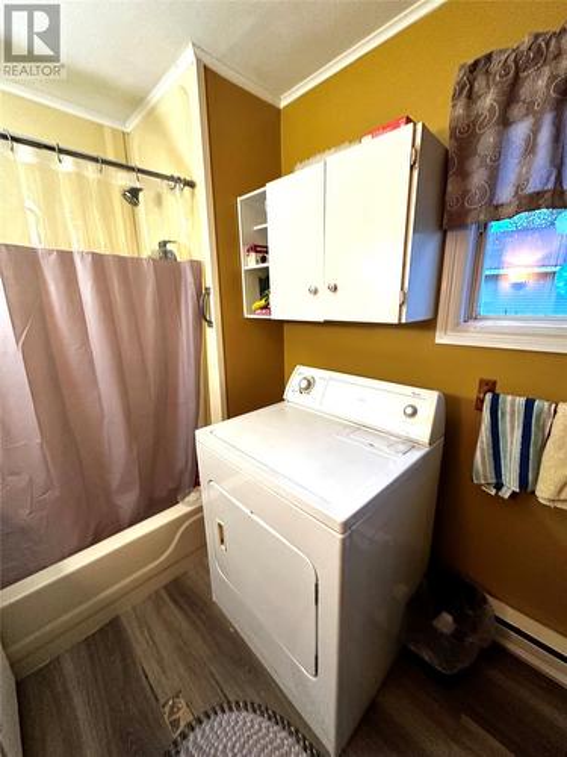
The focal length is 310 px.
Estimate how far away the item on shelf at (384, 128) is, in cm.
109.4
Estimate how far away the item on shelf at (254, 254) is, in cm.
172.8
